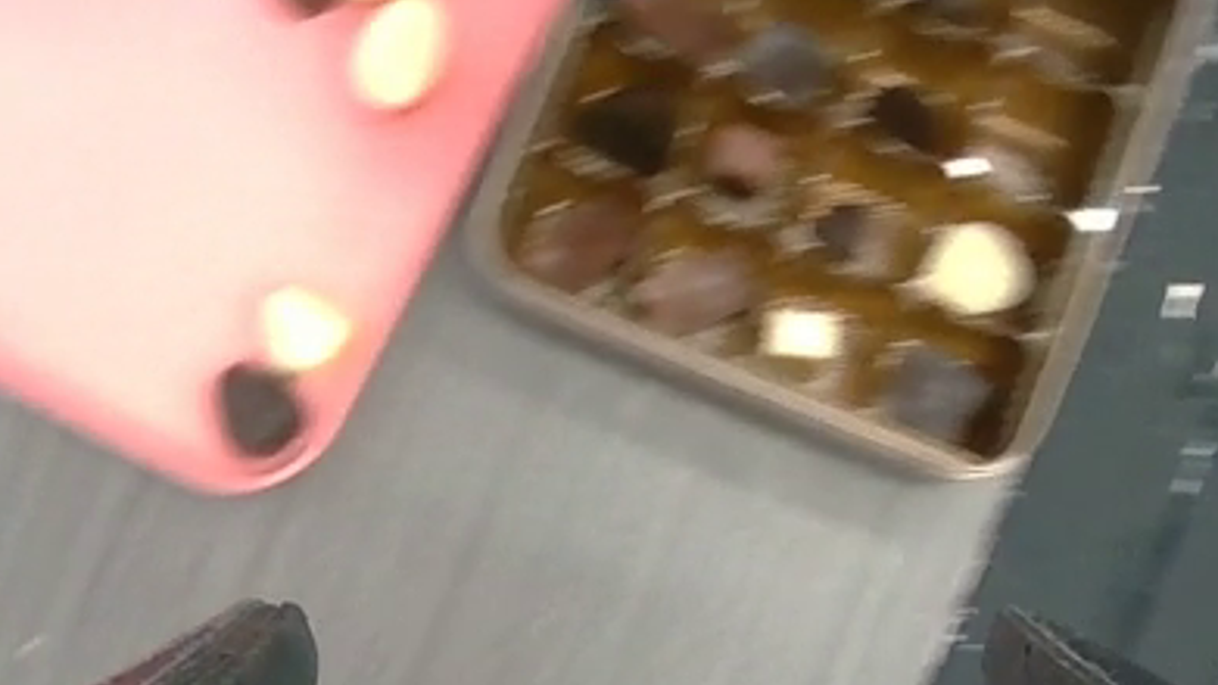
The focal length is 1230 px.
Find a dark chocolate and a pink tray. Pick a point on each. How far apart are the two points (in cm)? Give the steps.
Dark chocolate: pixel (256, 406), depth ≈ 40.1 cm
Pink tray: pixel (42, 135), depth ≈ 41.0 cm
Difference in the image plane ≈ 12.0 cm
Depth difference = 41.0 − 40.1 = 0.9 cm
Straight-line distance = √(difference in the image plane² + depth difference²) = √(12.0² + 0.9²) = 12.0 cm
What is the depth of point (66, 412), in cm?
40.4
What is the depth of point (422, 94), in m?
0.408
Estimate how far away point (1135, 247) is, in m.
0.438
